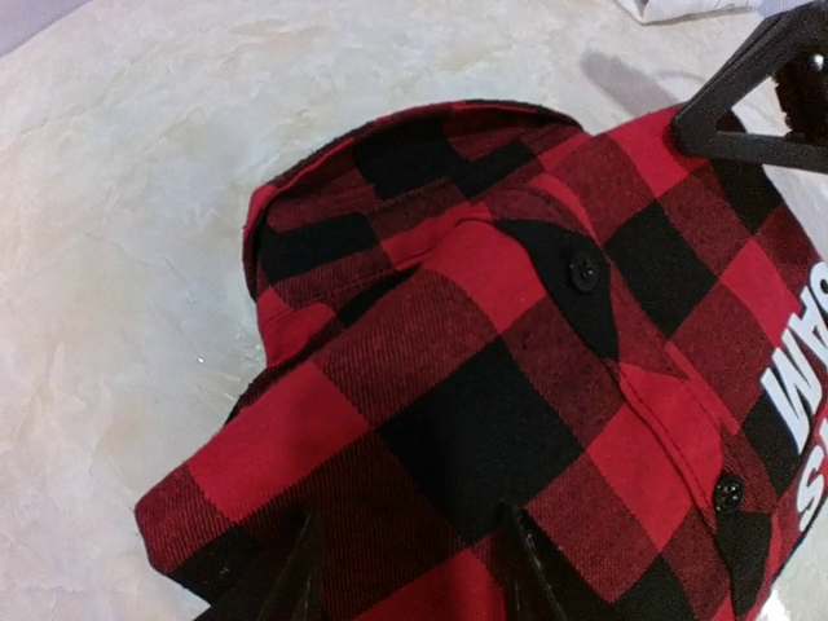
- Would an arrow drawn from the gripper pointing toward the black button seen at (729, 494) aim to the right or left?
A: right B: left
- A
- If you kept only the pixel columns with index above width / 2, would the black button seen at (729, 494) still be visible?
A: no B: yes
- B
